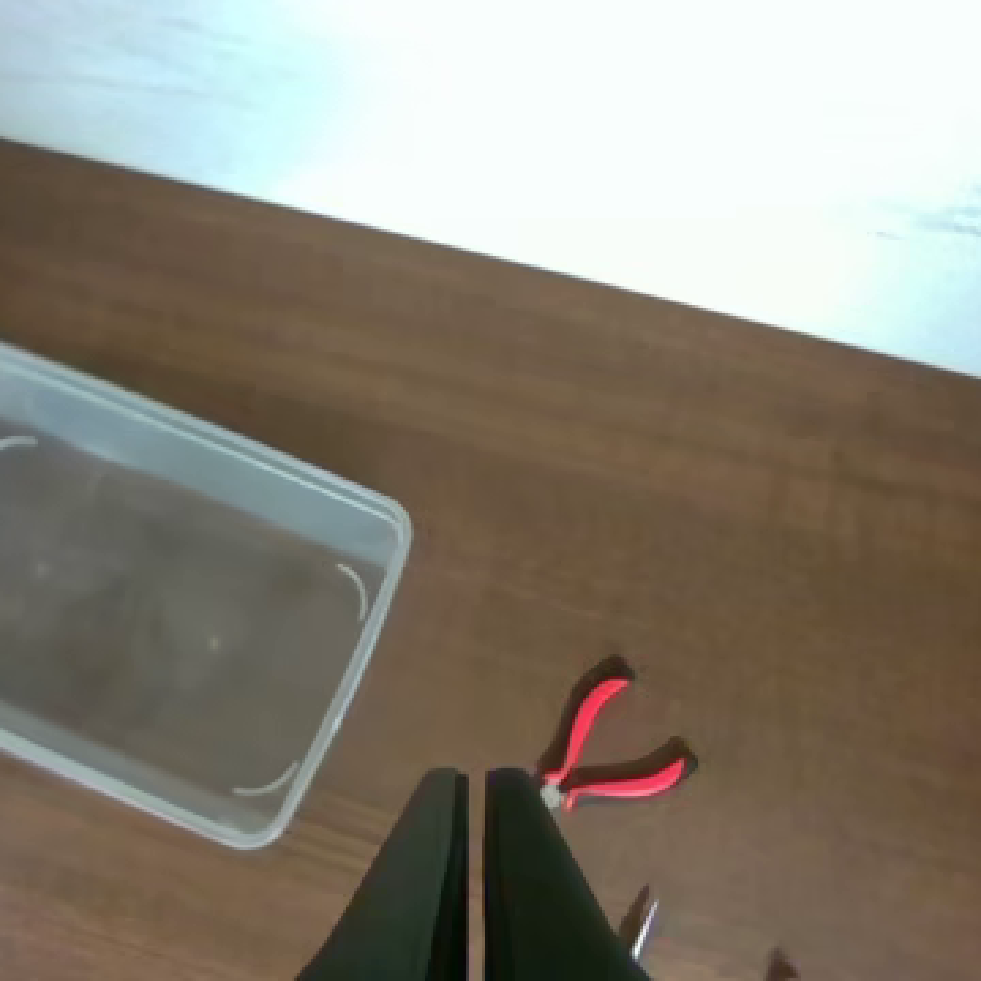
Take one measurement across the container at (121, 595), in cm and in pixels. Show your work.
Actual size ≈ 22.0 cm
Edge pixels: (12, 752), (157, 405)
Size in the image = √((157 - 12)² + (752 - 405)²) = 376 px
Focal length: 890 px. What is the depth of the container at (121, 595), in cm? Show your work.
Depth = focal length · actual size / size in the image = 890 · 22.0 / 376 = 52.1 cm
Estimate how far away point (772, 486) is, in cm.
59.6
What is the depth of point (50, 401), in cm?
57.0
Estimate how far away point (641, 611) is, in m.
0.558
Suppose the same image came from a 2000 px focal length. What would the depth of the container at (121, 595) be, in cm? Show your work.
Depth = focal length · actual size / size in the image = 2000 · 22.0 / 376 = 117.0 cm
